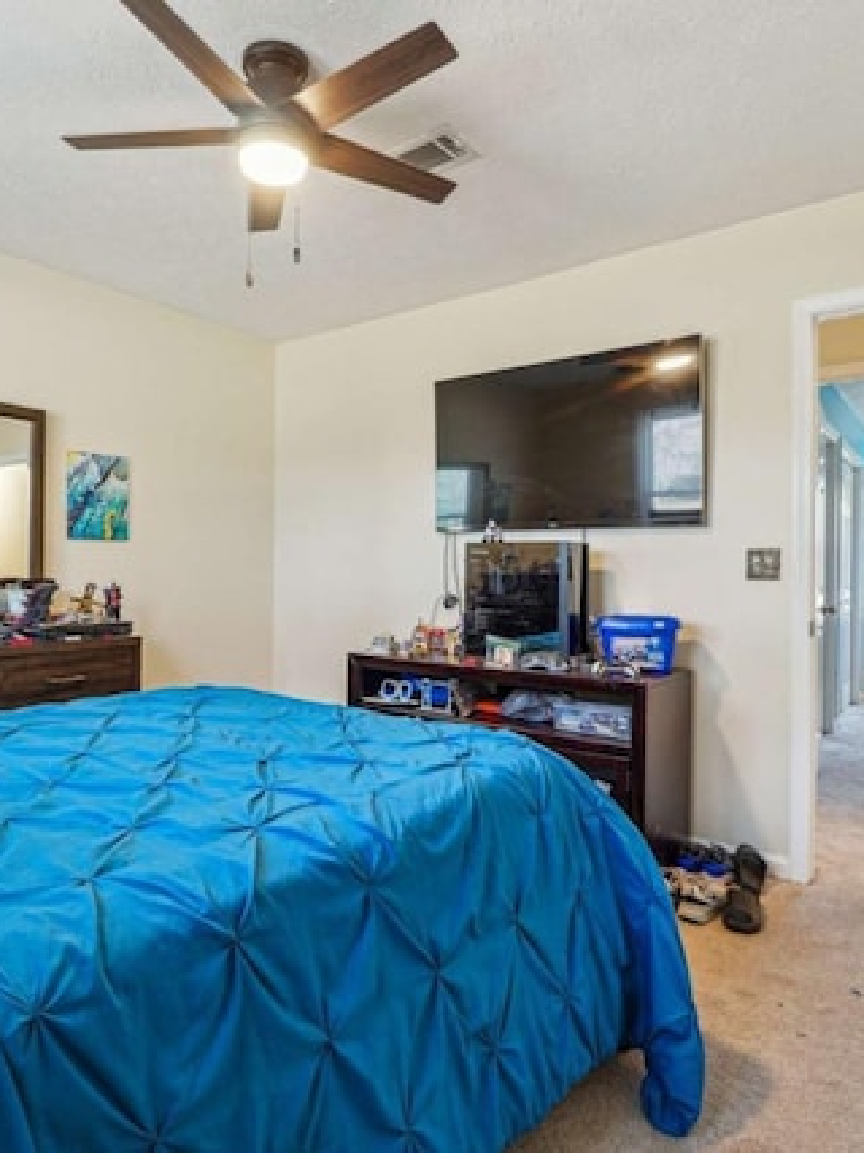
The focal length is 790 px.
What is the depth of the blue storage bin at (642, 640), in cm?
308.6
